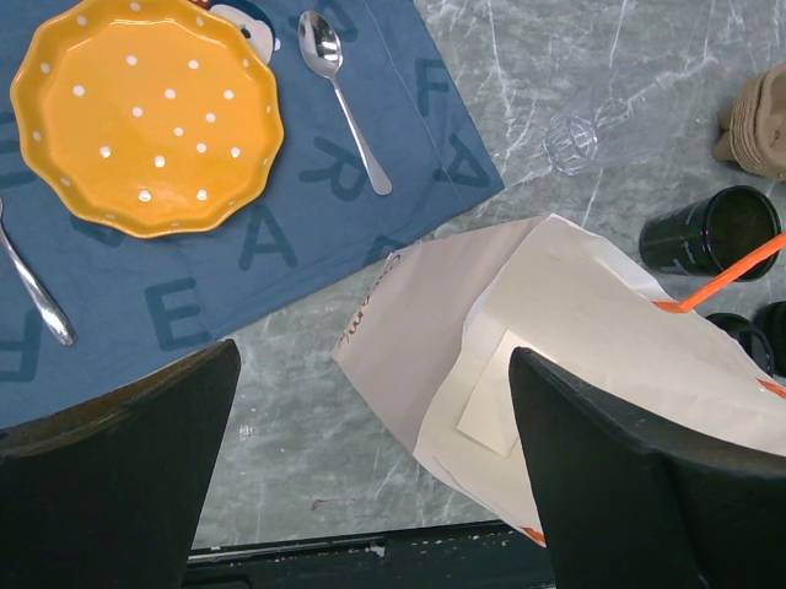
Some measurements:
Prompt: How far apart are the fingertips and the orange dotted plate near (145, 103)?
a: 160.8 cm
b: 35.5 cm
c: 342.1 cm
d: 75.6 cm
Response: b

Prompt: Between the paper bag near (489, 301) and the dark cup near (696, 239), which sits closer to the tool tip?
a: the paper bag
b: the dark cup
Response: a

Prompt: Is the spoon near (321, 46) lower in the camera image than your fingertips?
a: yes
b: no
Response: b

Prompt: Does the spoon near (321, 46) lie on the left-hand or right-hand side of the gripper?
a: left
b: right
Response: a

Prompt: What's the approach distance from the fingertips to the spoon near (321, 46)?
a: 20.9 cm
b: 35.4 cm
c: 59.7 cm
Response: b

